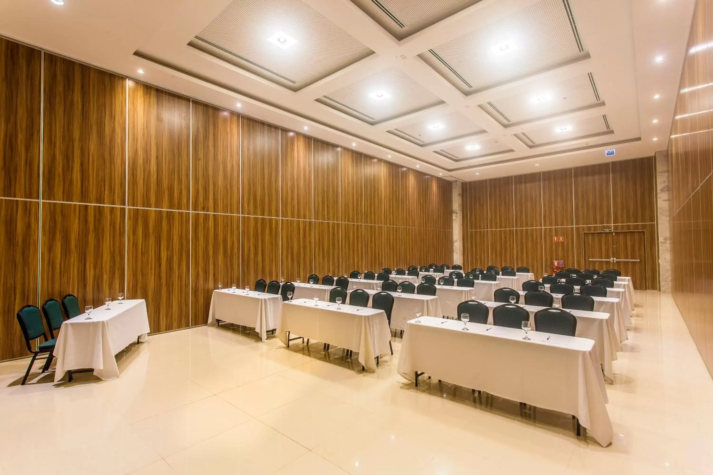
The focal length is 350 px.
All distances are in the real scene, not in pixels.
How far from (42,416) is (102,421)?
2.34 feet

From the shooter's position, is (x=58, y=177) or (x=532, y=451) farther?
(x=58, y=177)

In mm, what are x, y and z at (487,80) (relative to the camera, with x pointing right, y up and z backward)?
(2900, 3467, -7750)

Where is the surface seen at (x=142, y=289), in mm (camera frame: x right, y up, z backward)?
(-4196, -1023, -6879)

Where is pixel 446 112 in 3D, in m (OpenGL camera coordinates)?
(2.37, 3.30, -9.27)

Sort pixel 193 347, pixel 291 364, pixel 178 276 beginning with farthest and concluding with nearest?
1. pixel 178 276
2. pixel 193 347
3. pixel 291 364

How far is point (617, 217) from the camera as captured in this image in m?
13.7

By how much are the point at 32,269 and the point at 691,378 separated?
9.65 metres

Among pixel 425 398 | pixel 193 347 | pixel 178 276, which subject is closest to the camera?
pixel 425 398

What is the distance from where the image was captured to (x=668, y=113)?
8.95m

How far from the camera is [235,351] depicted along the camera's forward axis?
579 cm

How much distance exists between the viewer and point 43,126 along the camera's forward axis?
19.3ft

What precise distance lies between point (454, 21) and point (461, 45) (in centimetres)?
95

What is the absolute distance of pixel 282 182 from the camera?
9727 mm

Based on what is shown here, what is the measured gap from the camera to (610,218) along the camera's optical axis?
13.8 meters

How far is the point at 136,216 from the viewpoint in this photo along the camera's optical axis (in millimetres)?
6879

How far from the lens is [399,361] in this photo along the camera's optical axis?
4.28 meters

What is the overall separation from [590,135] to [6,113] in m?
14.5

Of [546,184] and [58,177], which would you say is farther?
[546,184]

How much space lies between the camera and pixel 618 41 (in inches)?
234

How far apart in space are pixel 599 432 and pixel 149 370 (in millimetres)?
5330

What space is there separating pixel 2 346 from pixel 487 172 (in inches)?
624

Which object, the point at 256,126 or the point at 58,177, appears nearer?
the point at 58,177
